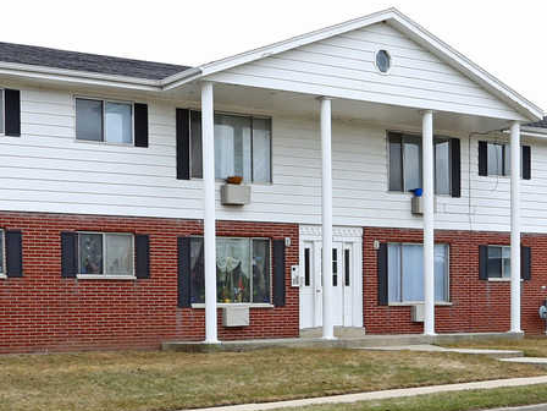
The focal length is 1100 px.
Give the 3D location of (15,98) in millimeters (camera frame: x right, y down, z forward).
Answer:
(-4962, -2061, 20832)

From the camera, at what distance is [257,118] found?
24.9 meters

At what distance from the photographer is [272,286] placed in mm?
24904

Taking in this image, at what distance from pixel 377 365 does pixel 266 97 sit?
6.90m

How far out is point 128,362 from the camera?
64.7 feet

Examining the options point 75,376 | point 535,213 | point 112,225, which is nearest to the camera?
point 75,376

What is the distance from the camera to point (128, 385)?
1624 cm

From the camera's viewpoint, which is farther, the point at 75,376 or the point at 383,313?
the point at 383,313

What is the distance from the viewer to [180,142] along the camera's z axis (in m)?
23.5

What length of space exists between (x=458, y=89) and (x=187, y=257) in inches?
306

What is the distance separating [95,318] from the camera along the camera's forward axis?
72.0 ft

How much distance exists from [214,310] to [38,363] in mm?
4413

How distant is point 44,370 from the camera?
18.3 m

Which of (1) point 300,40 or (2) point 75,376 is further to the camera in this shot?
(1) point 300,40

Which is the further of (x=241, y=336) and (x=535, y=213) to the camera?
(x=535, y=213)

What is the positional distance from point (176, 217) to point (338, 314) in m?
5.09

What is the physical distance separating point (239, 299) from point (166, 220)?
255 cm

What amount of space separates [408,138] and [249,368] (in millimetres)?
11102

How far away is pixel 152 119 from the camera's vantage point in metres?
23.0

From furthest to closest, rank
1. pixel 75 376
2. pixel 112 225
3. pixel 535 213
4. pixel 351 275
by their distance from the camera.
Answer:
pixel 535 213, pixel 351 275, pixel 112 225, pixel 75 376

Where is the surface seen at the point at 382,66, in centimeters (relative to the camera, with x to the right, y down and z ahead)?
(238, -308, 2503)

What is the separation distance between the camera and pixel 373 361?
1989 cm

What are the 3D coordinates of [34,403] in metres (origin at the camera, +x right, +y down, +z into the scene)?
(-3.13, 2.60, 14.30)
